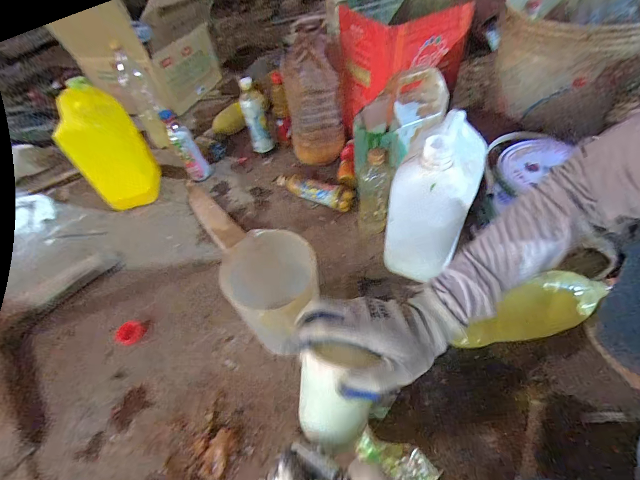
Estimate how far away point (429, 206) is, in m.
0.483
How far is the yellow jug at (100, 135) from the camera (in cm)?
80.3
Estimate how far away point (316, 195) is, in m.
0.762
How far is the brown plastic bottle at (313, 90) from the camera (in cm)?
80.8
